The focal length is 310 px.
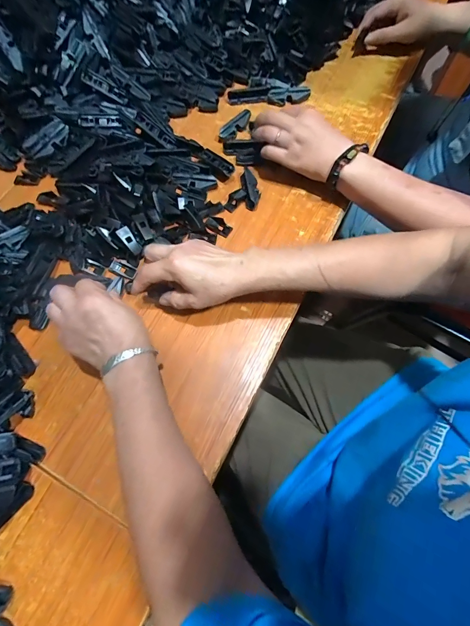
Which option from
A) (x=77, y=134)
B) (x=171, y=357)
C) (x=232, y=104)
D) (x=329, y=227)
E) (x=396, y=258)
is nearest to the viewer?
(x=396, y=258)

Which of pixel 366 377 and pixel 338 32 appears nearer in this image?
pixel 366 377

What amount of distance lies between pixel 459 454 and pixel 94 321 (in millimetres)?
346

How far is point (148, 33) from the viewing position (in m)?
0.55

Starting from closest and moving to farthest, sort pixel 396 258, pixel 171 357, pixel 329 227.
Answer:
1. pixel 396 258
2. pixel 171 357
3. pixel 329 227

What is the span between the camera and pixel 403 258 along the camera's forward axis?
0.32 m

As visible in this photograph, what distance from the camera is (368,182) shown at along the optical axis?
411mm

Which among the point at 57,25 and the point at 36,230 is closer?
the point at 36,230

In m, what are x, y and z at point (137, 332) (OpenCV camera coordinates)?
(-0.108, 0.022, 0.343)

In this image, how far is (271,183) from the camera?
1.592ft

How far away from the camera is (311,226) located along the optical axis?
45.5cm

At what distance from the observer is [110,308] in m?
0.34

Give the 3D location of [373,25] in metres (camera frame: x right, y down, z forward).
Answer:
(0.252, -0.525, 0.553)

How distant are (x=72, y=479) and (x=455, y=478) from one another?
0.37 metres

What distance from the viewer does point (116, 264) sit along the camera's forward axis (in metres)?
0.45

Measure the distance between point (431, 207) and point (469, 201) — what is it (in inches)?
1.60

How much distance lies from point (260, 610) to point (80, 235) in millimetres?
462

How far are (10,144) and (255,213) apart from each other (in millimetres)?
437

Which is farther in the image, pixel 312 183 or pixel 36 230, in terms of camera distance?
pixel 312 183

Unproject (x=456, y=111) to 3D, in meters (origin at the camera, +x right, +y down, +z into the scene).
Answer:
(0.344, -0.314, 0.475)

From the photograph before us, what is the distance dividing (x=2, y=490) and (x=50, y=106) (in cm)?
55.4

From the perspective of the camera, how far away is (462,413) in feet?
0.82

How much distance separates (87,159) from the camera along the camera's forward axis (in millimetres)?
500
